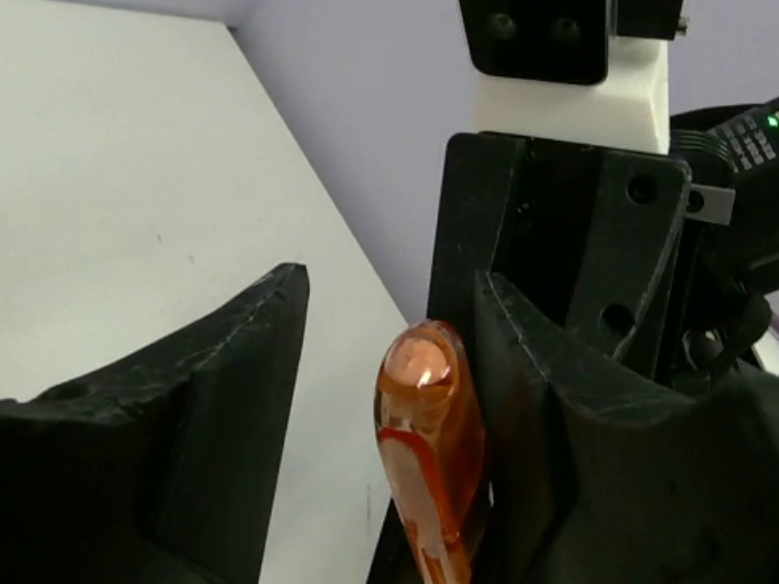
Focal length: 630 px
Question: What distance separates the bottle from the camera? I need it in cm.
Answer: 11.0 centimeters

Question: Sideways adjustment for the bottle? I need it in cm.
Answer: right: 1.0 centimeters

